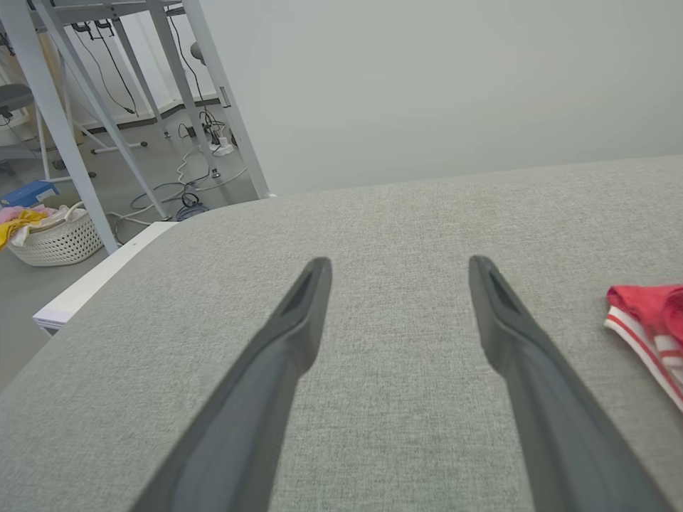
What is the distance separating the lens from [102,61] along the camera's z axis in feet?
8.003

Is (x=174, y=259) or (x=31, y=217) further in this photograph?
(x=31, y=217)

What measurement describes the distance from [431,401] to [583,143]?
0.587m

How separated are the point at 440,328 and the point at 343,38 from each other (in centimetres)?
50.1

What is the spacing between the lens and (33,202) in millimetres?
1362

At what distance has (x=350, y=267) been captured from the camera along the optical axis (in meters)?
0.288

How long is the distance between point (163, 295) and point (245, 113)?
43.1 centimetres

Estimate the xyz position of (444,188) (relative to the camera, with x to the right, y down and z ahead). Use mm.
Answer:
(115, -76, 374)

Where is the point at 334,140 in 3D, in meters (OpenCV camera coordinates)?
(-0.013, -0.216, 0.643)

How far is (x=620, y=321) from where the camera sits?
176 millimetres

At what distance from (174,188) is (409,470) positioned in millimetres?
1722

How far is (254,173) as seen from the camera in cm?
73.1

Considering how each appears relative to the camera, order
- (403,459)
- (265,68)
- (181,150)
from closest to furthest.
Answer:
(403,459) → (265,68) → (181,150)

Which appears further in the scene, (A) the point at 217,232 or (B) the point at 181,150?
(B) the point at 181,150

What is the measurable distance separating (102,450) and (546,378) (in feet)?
0.848

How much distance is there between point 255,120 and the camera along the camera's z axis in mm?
651

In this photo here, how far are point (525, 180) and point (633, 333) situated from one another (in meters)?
0.227

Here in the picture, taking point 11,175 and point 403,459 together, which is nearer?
point 403,459

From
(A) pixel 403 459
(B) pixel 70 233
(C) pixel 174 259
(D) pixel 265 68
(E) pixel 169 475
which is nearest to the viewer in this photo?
(E) pixel 169 475

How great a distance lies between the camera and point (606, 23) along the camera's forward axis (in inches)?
17.11

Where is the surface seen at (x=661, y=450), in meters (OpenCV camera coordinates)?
(0.144, 0.089, 0.137)

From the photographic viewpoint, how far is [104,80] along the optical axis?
250.5 centimetres

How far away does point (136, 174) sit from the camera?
1.279 metres
